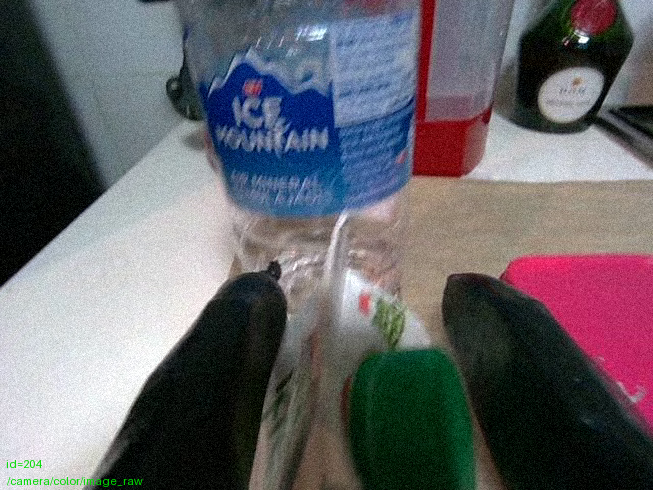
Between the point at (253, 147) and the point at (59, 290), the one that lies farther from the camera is the point at (59, 290).
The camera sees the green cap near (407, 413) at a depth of 8 cm.
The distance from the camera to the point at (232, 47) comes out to 9 cm.
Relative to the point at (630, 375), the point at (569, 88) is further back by 26 cm.
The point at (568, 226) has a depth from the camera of 28 cm.
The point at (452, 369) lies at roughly 9 cm from the camera.
